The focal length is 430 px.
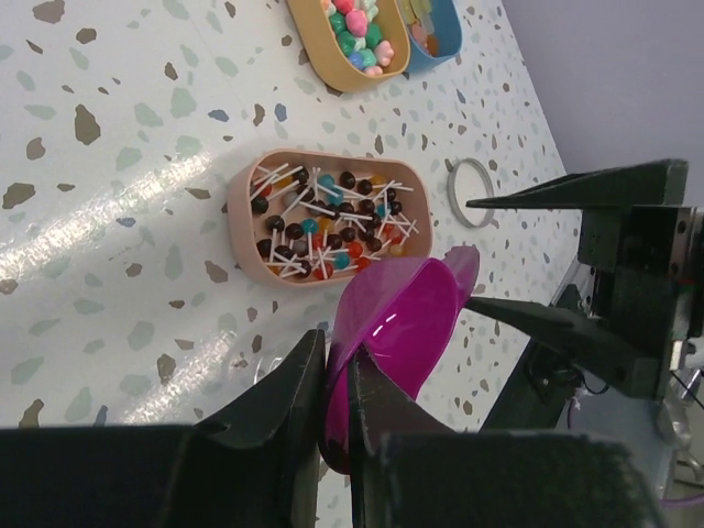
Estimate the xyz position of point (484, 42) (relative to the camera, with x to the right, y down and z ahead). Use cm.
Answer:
(17.5, -31.4, 59.4)

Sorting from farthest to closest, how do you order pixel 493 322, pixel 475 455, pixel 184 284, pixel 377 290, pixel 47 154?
pixel 493 322 → pixel 184 284 → pixel 47 154 → pixel 377 290 → pixel 475 455

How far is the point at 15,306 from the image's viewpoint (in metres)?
0.236

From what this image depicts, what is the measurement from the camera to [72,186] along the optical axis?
0.259 m

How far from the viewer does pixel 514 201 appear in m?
0.264

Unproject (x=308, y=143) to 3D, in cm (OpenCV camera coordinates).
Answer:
(-4.5, -10.9, 37.9)

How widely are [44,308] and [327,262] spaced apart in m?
0.201

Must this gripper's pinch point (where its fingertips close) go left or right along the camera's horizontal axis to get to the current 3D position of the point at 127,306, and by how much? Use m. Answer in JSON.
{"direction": "left", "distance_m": 0.140}

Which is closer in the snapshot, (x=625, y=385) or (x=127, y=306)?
(x=625, y=385)

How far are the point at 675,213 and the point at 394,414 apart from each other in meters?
0.205

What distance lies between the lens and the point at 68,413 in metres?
0.247

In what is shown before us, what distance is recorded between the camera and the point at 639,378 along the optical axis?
207 millimetres

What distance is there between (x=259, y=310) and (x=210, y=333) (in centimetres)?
4.1

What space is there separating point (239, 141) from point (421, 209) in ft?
0.584

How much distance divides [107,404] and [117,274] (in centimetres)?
8.0

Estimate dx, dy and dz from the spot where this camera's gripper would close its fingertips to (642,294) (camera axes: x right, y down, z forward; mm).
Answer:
(158, -10, 76)

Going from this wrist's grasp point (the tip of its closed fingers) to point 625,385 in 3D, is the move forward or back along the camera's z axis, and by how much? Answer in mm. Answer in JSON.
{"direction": "forward", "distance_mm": 63}

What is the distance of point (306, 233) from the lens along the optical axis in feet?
1.160

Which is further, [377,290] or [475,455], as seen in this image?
[377,290]

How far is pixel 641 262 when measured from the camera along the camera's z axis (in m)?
0.228

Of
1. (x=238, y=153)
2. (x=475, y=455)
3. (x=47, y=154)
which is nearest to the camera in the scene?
(x=475, y=455)

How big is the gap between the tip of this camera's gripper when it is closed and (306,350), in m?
0.033

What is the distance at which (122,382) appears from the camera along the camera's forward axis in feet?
0.874

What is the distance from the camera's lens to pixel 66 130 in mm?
260

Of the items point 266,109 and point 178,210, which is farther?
point 266,109

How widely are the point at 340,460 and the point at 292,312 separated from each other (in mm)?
238

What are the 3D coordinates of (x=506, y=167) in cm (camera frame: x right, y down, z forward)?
(20.7, -14.0, 59.9)
